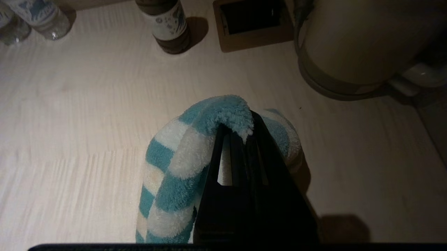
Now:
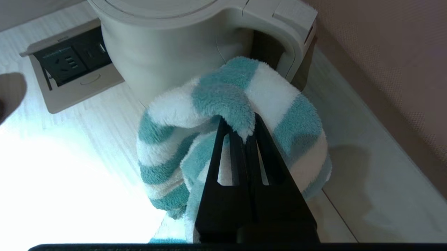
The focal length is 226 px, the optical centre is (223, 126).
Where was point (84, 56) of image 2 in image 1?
[257, 15]
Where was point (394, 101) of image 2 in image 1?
out of view
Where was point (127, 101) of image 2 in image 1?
[283, 58]
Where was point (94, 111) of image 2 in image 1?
[255, 59]
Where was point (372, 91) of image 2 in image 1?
out of view
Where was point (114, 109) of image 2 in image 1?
[271, 61]
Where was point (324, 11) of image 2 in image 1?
out of view
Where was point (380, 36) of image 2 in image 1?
out of view
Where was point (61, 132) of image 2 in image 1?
[228, 68]
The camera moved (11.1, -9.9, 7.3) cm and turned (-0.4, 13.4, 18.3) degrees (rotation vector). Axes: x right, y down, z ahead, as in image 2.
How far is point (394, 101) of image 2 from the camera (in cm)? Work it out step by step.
In image 1: out of view, so can't triangulate
Depth by eye ≈ 15.4 cm
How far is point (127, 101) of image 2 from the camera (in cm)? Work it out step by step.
In image 1: (283, 58)
Lens distortion: small
Without the rotation = (283, 58) rotated by (0.4, -13.4, -18.3) degrees = (206, 51)
Disparity in x = 206 − 127 = 79 px
Pixels from centre = 206 − 223 = -17 px
Depth = (focal length × move right − pixels from centre × move ahead) / disparity = (226 × 11.1 − (-17) × 7.3) / 79 = (2508.6 − (-124.1)) / 79 = 2632.7 / 79 = 33.3 cm
